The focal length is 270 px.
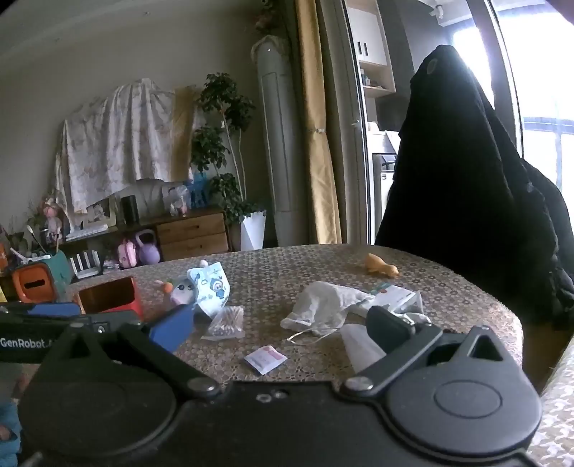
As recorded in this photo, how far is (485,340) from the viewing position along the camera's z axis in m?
0.069

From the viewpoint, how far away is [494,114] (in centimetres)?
60.8

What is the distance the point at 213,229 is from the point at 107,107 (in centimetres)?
136.5

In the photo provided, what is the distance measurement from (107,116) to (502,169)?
2417 millimetres

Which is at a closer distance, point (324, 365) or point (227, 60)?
point (324, 365)

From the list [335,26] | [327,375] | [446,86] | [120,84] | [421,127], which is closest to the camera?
[327,375]

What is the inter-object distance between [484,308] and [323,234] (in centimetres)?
148.6

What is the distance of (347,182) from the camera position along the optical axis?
1.790m

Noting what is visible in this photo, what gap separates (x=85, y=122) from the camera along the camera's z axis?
156.7 centimetres

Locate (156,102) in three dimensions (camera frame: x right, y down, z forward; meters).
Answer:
(-0.987, -1.135, 1.742)

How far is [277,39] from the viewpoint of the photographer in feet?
5.215

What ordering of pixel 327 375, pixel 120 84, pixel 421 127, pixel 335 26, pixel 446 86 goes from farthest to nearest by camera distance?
pixel 120 84, pixel 335 26, pixel 421 127, pixel 446 86, pixel 327 375

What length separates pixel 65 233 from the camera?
5.590 feet

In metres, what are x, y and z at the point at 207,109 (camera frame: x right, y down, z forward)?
(-0.571, -1.047, 1.823)

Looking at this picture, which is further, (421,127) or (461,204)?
(421,127)

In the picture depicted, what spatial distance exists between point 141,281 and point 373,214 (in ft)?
5.217

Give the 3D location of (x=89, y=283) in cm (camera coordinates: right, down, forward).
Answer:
(-67.0, 13.4, 75.5)

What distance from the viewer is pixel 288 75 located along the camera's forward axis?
5.556 ft

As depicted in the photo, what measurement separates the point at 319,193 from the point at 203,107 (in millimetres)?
1104

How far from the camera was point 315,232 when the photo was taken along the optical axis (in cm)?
190.1

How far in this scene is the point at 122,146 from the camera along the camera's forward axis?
1726mm

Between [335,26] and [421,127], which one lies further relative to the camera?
[335,26]

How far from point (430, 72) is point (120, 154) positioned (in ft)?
6.794
